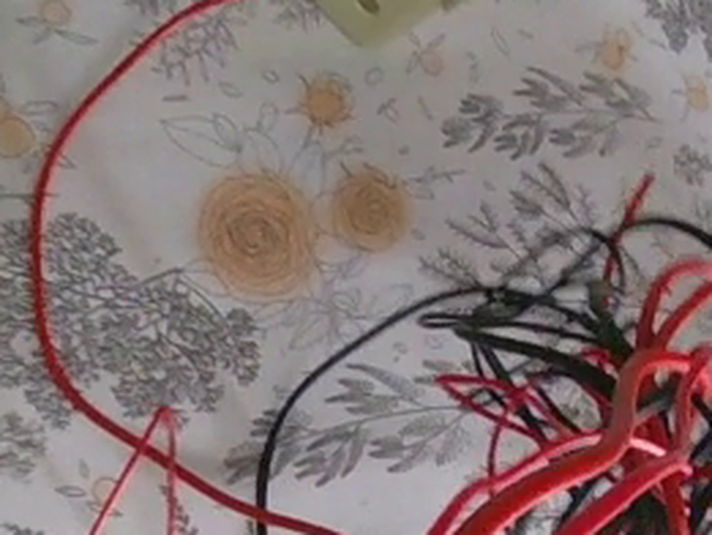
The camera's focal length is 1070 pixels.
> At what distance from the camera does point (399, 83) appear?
I'd say 37.3 cm.
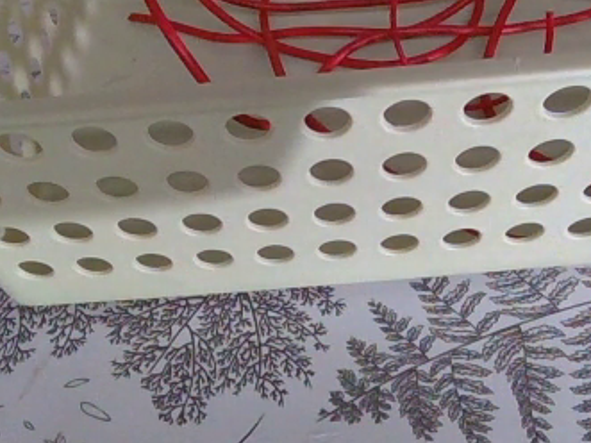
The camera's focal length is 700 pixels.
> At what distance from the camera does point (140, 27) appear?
I'd say 25.4 cm.
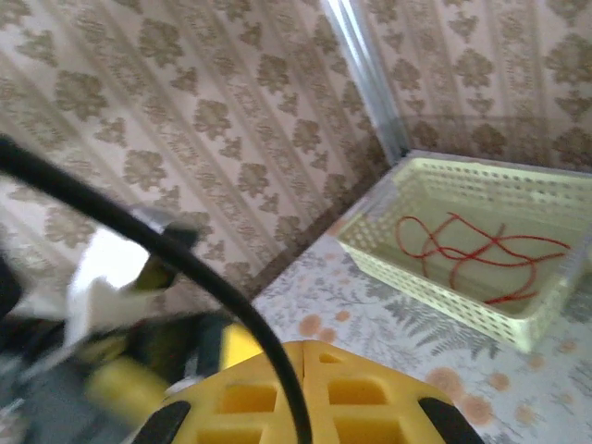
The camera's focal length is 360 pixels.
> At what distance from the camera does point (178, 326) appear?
I'd say 21.8 cm.
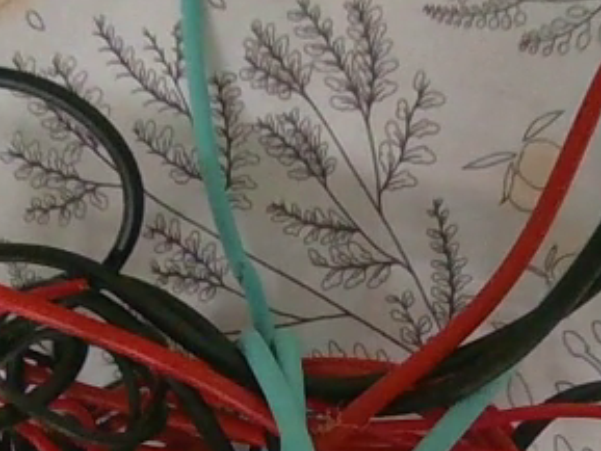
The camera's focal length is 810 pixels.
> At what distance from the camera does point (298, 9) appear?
I'd say 15.4 cm.
